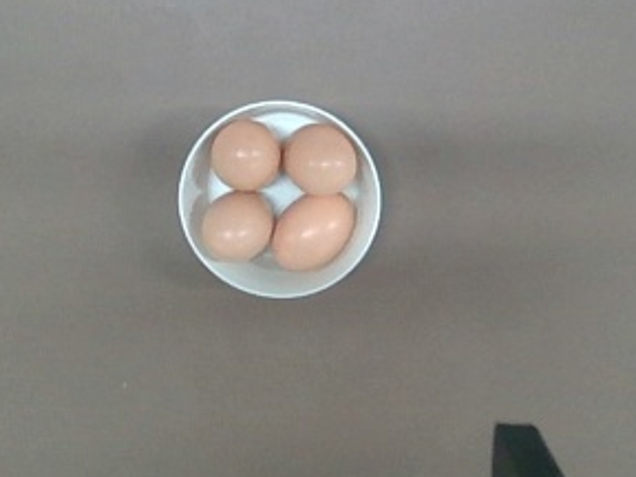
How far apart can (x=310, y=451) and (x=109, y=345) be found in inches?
6.03

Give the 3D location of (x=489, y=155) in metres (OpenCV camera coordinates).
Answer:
(0.109, -0.053, 0.543)

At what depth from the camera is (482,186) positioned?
54.9 centimetres

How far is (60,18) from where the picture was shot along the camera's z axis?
1.705 feet

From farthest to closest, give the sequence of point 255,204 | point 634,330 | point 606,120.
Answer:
point 634,330, point 606,120, point 255,204

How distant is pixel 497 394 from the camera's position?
23.12 inches

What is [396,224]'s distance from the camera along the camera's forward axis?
555 millimetres

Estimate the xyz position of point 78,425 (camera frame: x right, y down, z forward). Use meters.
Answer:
(-0.162, 0.125, 0.594)

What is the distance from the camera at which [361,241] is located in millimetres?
515

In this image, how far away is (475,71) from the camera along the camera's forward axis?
0.528m

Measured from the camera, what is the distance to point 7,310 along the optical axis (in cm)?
57.2

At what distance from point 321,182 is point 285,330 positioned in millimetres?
126

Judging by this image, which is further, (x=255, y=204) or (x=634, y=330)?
(x=634, y=330)

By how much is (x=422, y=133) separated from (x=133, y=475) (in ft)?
1.000

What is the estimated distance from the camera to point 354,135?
0.491 m

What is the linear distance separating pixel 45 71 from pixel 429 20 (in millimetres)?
244

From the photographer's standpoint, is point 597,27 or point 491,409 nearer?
point 597,27

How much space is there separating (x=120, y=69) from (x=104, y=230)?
106 mm

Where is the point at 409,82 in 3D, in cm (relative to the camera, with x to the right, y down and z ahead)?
(5.7, -9.8, 53.0)

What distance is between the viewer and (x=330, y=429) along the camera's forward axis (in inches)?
23.41

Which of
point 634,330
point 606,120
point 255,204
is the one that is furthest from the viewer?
point 634,330

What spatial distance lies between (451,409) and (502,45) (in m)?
0.244
